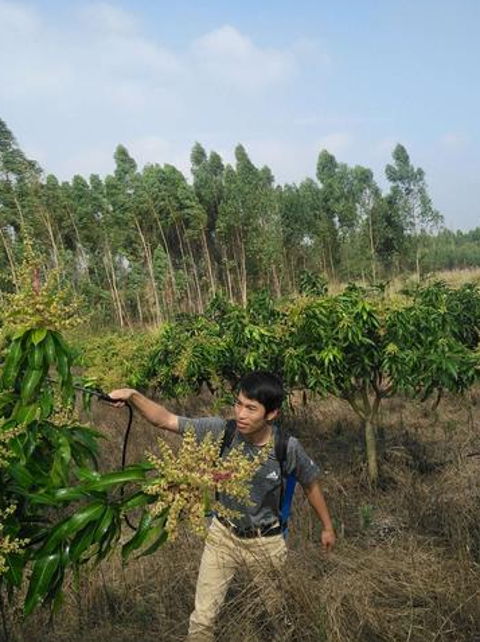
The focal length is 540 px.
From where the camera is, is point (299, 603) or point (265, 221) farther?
point (265, 221)

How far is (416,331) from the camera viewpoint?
6.13 m

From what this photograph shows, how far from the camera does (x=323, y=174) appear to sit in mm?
37839

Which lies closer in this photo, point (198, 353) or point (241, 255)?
point (198, 353)

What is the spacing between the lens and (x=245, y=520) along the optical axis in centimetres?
308

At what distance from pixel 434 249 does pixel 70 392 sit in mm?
45236

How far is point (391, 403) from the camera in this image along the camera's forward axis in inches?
422

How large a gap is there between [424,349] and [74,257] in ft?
108

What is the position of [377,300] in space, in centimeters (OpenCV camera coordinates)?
(167, -25, 649)

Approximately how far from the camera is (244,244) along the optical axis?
37419mm

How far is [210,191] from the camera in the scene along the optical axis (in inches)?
1428

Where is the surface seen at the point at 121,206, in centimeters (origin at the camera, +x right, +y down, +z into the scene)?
(-708, -691, 3311)

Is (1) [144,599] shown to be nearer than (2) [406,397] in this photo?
Yes

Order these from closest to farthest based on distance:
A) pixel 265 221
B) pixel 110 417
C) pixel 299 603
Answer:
pixel 299 603
pixel 110 417
pixel 265 221

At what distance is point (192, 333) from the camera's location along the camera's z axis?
8975 mm

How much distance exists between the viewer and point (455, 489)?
19.4 ft

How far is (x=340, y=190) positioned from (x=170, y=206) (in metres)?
11.8

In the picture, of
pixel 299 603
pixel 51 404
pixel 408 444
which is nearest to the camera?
pixel 51 404

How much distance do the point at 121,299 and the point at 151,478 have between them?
1462 inches

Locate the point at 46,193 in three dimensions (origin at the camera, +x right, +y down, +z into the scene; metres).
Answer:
(-11.23, -7.47, 32.29)

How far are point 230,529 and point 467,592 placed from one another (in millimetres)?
1506

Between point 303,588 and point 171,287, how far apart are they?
36.5 metres

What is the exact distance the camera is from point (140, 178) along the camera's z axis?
110 ft
